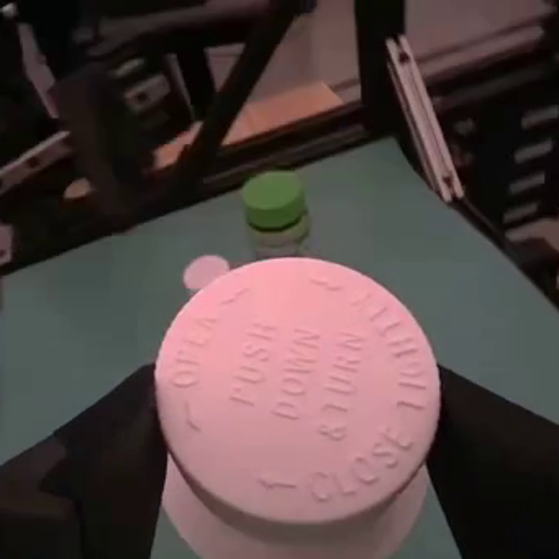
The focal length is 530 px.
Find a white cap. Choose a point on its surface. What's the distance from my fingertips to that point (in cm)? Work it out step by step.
Where the fingertips would meet: pixel (296, 393), depth ≈ 11.0 cm
White cap: pixel (295, 382), depth ≈ 8.5 cm
Forward = object depth - fingertip depth = 8.5 - 11.0 = -2.5 cm
Right of the fingertips ≈ -0.2 cm
Down from the fingertips ≈ -0.6 cm
Straight-line distance = sqrt(forward^2 + right^2 + down^2) = sqrt((-2.5)^2 + (-0.2)^2 + (-0.6)^2) = 2.6 cm
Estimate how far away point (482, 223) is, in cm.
43.4
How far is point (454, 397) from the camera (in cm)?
8.9
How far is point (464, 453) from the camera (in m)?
0.084
